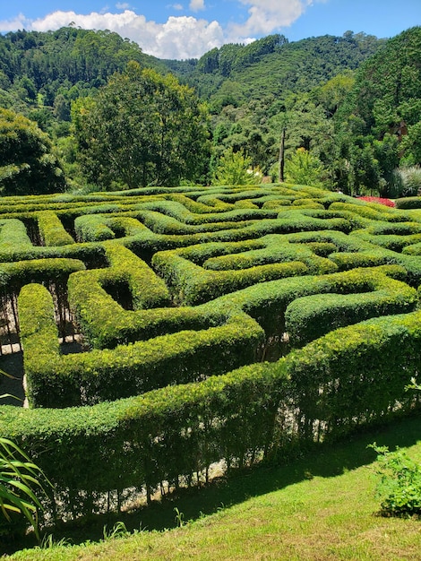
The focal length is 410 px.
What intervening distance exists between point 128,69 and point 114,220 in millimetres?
25333

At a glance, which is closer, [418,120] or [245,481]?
[245,481]

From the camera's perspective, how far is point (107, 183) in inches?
1513

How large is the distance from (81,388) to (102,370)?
58 cm

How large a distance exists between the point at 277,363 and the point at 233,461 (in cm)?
203

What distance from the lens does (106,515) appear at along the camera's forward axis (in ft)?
21.8

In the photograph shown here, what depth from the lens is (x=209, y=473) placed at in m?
7.88

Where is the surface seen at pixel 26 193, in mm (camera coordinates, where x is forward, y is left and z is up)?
(31062, 14019, 6651)

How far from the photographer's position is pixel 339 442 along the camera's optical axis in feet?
28.3

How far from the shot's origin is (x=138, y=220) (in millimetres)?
18781

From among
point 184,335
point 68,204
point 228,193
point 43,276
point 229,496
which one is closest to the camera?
point 229,496

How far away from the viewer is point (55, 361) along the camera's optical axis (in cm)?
786

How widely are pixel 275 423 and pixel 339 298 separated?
13.7 feet

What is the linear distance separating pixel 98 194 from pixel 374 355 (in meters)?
20.5

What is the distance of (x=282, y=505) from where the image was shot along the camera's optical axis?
21.6 feet

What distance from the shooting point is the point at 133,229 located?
16.7m

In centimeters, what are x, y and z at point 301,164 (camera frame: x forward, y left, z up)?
(3728, -831, 1060)

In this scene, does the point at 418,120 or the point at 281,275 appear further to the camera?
the point at 418,120

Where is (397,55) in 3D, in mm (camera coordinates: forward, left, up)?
(59656, -27316, 32950)

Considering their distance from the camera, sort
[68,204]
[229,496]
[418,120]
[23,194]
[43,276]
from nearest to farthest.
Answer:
[229,496] → [43,276] → [68,204] → [23,194] → [418,120]

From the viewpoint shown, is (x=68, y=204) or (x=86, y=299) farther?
(x=68, y=204)

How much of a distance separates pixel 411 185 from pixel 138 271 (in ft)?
134

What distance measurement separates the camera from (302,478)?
24.9 ft
